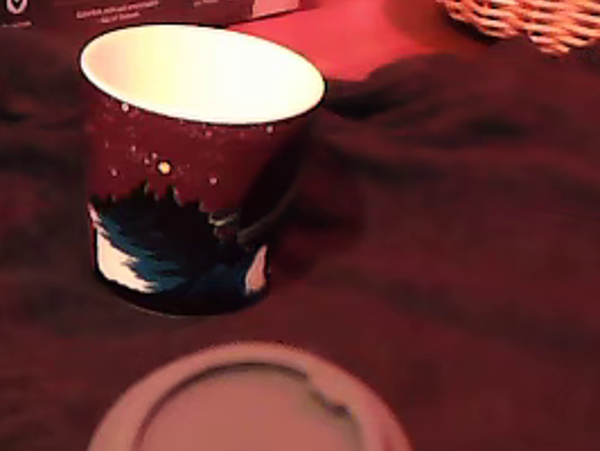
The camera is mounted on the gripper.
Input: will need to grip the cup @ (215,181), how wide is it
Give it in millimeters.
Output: Side to side, the width of the cup @ (215,181) is about 70 millimeters.
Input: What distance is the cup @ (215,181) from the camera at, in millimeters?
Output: From the lens, the cup @ (215,181) is about 323 millimeters away.
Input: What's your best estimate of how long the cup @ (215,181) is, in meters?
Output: Tip to tip, the cup @ (215,181) measures about 0.105 meters.
